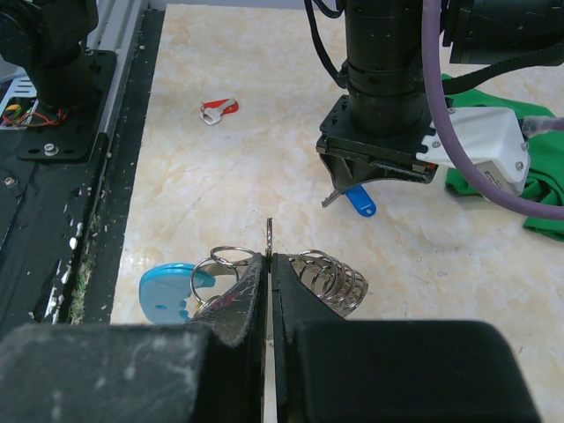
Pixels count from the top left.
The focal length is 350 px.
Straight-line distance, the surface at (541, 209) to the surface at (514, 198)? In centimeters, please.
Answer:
1.5
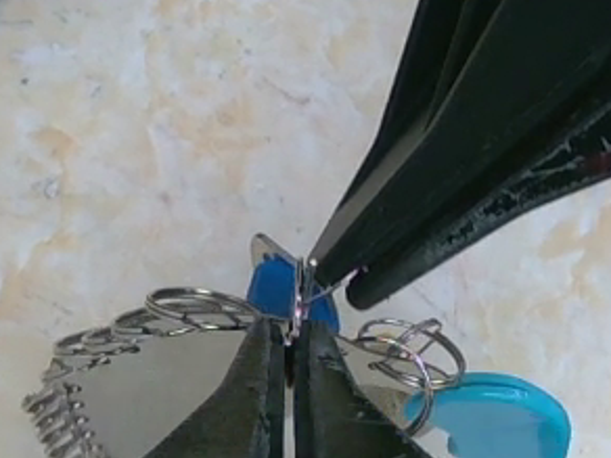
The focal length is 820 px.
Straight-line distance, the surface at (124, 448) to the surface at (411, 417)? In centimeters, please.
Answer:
7.5
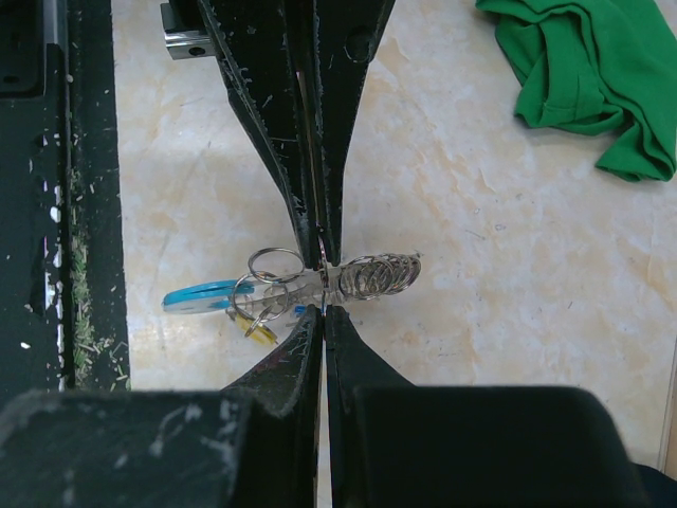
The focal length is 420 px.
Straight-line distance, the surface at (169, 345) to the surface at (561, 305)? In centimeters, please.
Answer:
32.2
